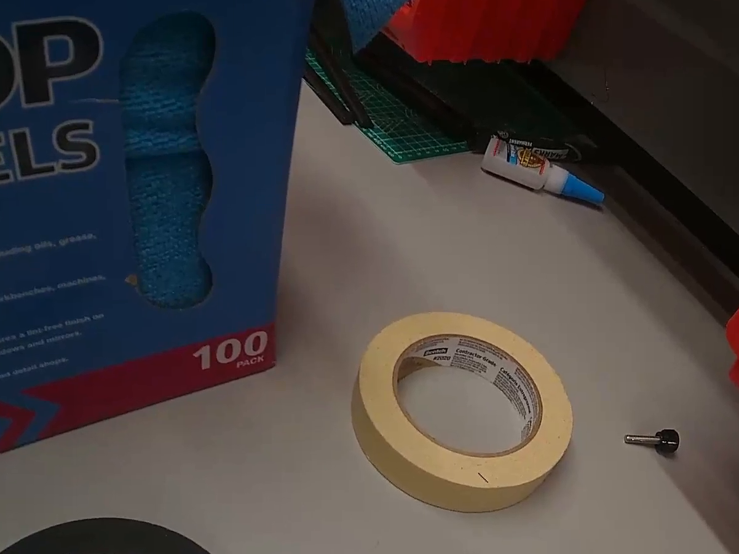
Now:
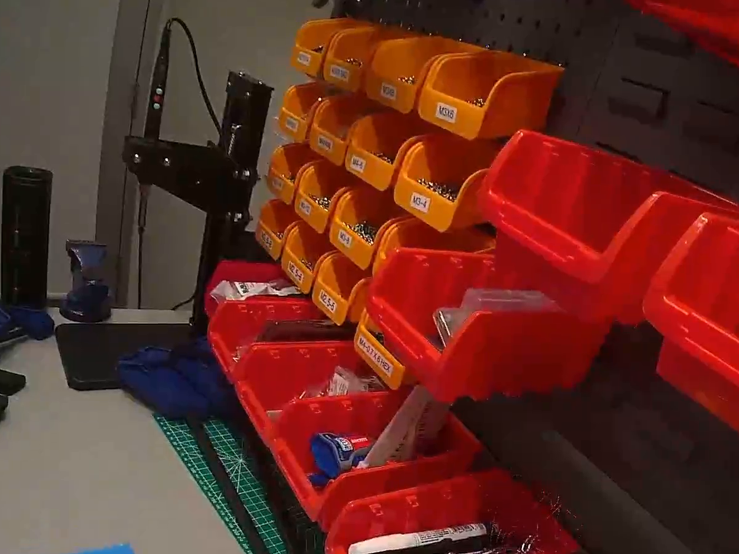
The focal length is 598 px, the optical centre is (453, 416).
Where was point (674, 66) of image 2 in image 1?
out of view
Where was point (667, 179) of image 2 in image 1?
out of view
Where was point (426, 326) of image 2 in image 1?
out of view
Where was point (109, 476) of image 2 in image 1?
hidden
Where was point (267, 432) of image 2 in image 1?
out of view
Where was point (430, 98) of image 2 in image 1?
out of view
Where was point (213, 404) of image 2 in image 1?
out of view
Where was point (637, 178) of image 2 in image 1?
out of view
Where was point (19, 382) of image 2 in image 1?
out of view
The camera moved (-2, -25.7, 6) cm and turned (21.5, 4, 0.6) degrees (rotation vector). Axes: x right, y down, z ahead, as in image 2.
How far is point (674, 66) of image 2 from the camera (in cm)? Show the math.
Match in image 1: out of view, so can't triangulate
Estimated depth ≈ 39.7 cm
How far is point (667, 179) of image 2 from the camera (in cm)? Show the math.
Match in image 1: out of view, so can't triangulate
Estimated depth ≈ 39.5 cm
